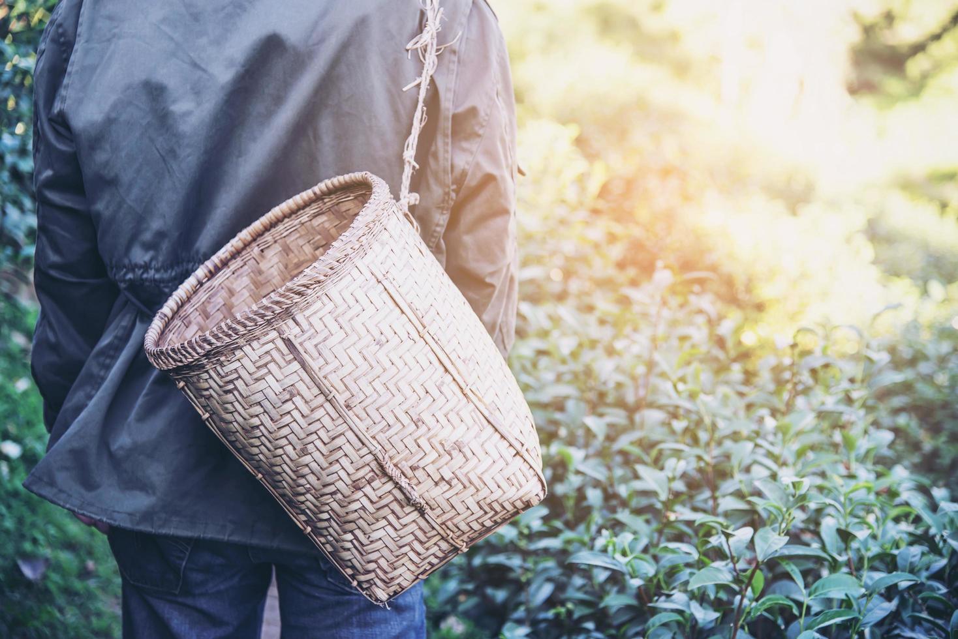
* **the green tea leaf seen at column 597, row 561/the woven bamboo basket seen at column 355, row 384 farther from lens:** The green tea leaf.
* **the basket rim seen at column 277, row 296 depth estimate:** 35 inches.
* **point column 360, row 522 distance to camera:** 38 inches.
